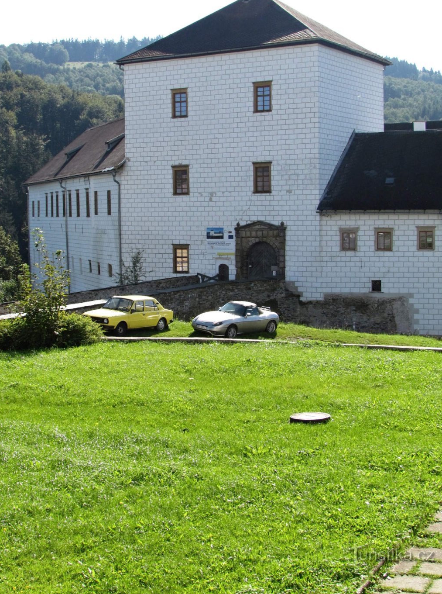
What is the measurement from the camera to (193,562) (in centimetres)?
753

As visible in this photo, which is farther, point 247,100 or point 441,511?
point 247,100

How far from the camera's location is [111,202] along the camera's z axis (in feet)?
131

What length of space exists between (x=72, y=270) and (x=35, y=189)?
14.0 m

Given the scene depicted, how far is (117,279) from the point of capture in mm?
39674

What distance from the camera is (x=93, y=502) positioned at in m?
9.03

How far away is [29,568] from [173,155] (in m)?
30.4

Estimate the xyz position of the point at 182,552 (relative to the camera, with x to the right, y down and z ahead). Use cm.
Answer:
(-39, 254, 772)

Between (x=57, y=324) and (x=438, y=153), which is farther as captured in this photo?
(x=438, y=153)

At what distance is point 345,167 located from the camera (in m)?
34.4

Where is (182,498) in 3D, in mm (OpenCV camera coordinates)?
(-447, 2337, 9021)

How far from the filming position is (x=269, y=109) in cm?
3410

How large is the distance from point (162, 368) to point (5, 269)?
53.4 metres

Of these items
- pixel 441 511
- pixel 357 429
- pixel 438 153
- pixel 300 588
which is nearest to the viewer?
pixel 300 588

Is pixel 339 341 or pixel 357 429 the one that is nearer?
pixel 357 429

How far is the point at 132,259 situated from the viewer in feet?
125

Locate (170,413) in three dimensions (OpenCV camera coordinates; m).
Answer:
(-0.84, 1.93, 12.87)

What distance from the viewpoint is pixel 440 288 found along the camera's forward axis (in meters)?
31.0

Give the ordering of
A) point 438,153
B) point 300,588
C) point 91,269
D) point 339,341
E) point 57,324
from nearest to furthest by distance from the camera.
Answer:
1. point 300,588
2. point 57,324
3. point 339,341
4. point 438,153
5. point 91,269

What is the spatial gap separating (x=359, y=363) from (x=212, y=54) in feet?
72.2

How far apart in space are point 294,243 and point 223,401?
20933mm

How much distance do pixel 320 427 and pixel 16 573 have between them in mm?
5592

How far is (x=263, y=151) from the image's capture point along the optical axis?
113 ft
